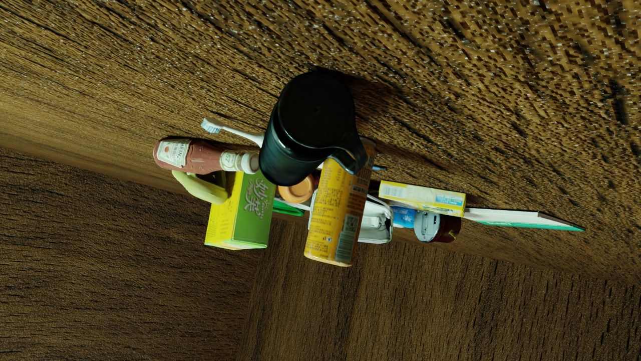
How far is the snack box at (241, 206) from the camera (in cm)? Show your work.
Endpoints: (240, 171), (240, 249)
Real span ≈ 14.9 cm
Apparent span = 249 − 171 = 78 px
Focal length ≈ 460 px
Distance = focal length × real span ÷ apparent span = 460 × 14.9 ÷ 78 = 87.9 cm
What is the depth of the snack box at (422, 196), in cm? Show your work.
Endpoints: (378, 191), (465, 205)
Real span ≈ 14.9 cm
Apparent span = √((465 − 378)² + (205 − 191)²) = 88 px
Distance = focal length × real span ÷ apparent span = 460 × 14.9 ÷ 88 = 77.9 cm
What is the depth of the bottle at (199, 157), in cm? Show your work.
Endpoints: (153, 151), (258, 164)
Real span ≈ 17.5 cm
Apparent span = √((258 − 153)² + (164 − 151)²) = 106 px
Distance = focal length × real span ÷ apparent span = 460 × 17.5 ÷ 106 = 75.9 cm
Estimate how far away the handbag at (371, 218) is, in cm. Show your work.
Endpoints: (310, 212), (392, 221)
Real span ≈ 15.5 cm
Apparent span = √((392 − 310)² + (221 − 212)²) = 82 px
Distance = focal length × real span ÷ apparent span = 460 × 15.5 ÷ 82 = 87.0 cm
